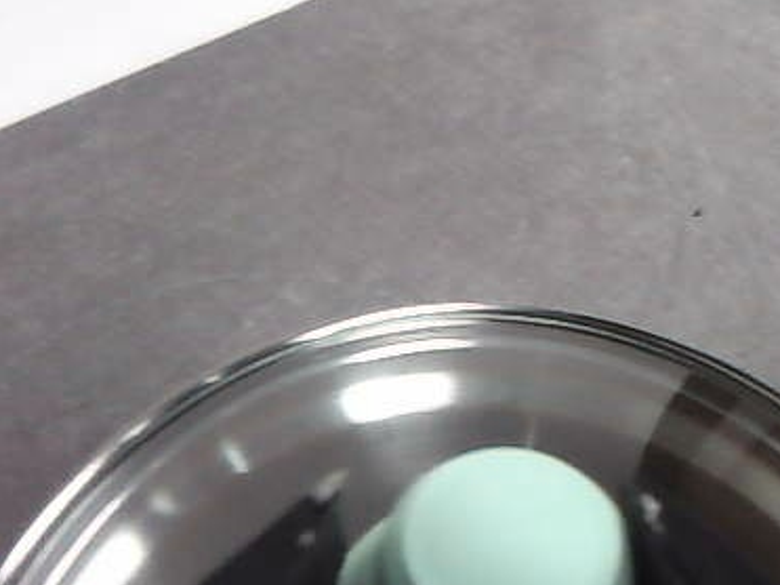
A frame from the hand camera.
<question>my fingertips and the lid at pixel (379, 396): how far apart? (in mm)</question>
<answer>68 mm</answer>
